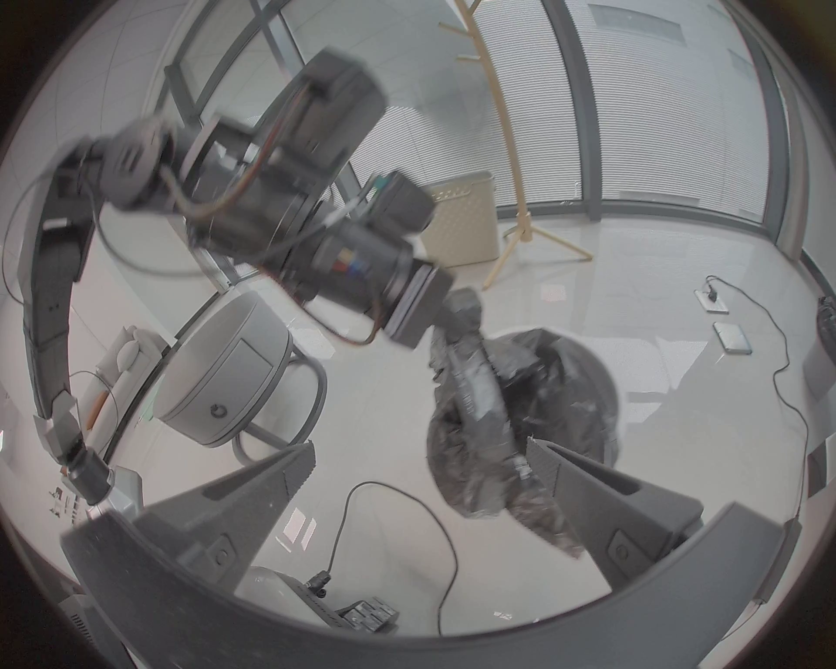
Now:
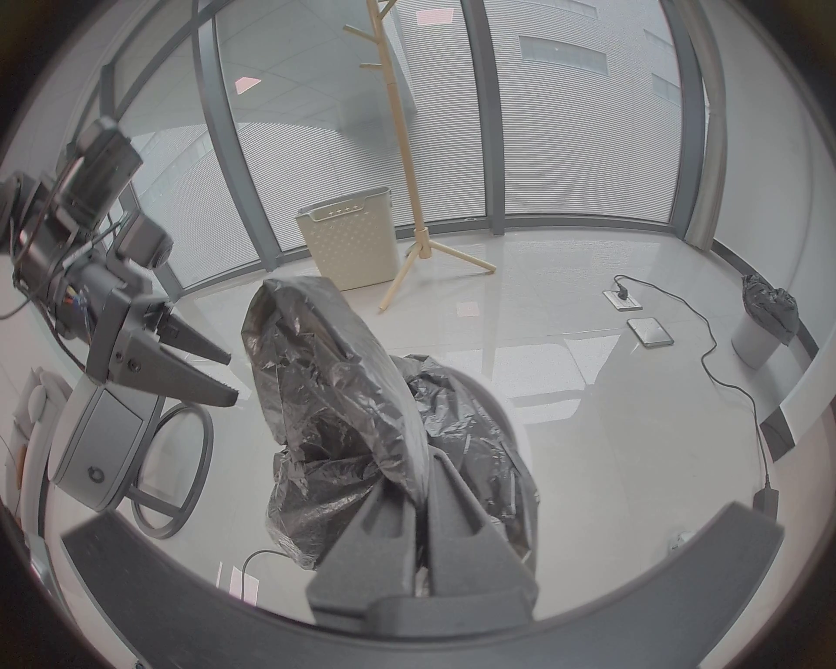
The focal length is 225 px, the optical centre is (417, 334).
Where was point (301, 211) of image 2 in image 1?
hidden
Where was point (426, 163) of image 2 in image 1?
[521, 146]
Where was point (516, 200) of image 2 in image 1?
[611, 185]
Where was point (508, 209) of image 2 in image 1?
[605, 194]
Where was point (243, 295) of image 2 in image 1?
hidden
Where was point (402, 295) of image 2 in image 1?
[502, 275]
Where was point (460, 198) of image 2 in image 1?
[551, 179]
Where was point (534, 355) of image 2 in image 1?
[625, 344]
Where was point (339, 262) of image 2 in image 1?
[443, 241]
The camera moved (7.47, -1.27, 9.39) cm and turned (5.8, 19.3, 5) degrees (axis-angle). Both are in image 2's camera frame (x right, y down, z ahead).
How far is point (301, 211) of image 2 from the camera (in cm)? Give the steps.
Same point in image 1: hidden, so can't triangulate
Estimated depth ~ 80.0 cm
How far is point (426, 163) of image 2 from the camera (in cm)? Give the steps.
Same point in image 1: (521, 146)
Lens distortion: too large to triangulate
Estimated depth ~ 104.1 cm
